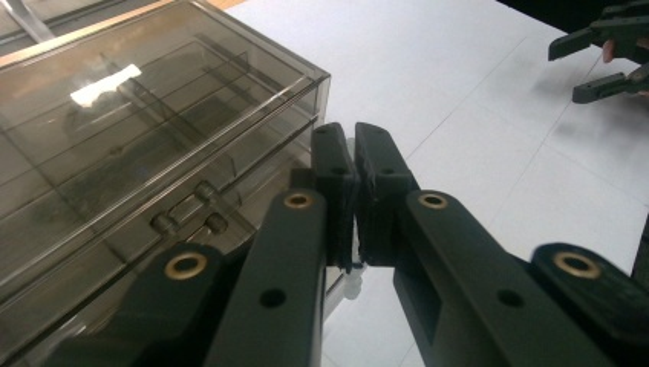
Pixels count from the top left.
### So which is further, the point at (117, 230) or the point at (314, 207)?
point at (117, 230)

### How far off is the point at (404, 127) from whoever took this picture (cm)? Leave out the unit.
33

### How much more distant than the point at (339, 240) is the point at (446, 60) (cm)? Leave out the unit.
32

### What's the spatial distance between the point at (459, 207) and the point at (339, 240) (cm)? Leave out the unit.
3

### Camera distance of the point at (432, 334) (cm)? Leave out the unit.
7

